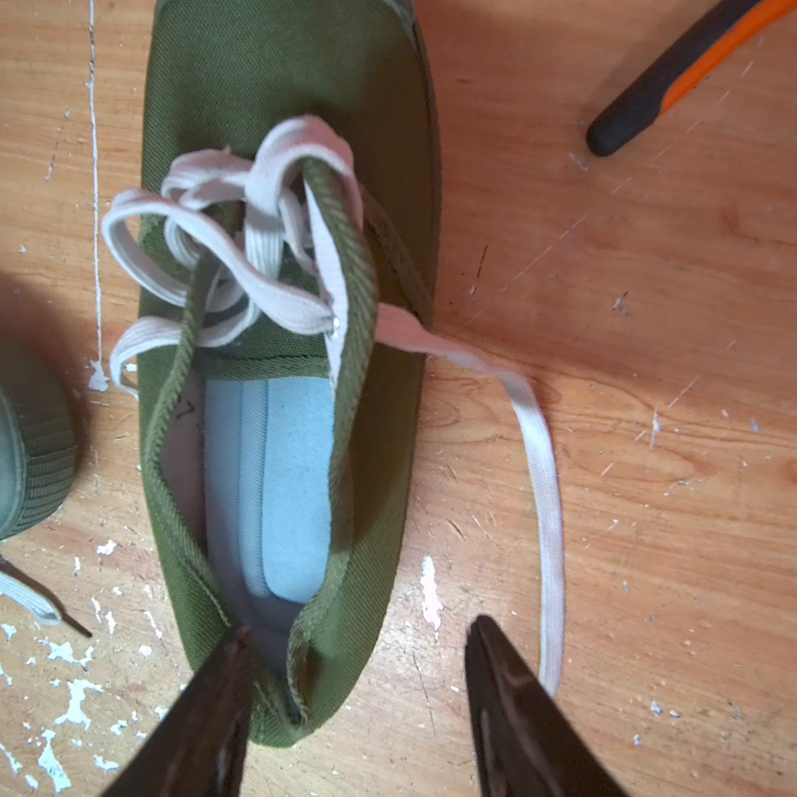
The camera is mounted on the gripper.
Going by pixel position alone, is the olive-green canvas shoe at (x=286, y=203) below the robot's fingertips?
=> No
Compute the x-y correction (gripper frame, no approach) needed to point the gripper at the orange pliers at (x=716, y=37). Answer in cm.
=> Right by 10.4 centimeters; up by 11.6 centimeters
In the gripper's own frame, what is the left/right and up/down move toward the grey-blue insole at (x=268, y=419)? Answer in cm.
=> Left by 3.7 centimeters; up by 0.4 centimeters
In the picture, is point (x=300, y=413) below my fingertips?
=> No
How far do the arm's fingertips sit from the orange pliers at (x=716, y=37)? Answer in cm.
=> Roughly 18.6 centimeters
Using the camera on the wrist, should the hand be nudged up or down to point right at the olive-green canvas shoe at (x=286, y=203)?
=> Up
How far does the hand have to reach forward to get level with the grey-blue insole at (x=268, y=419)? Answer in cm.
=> Roughly 8.2 centimeters
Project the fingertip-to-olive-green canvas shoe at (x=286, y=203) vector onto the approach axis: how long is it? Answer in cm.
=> Roughly 3.7 centimeters
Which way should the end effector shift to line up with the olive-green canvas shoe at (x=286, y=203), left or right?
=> Left
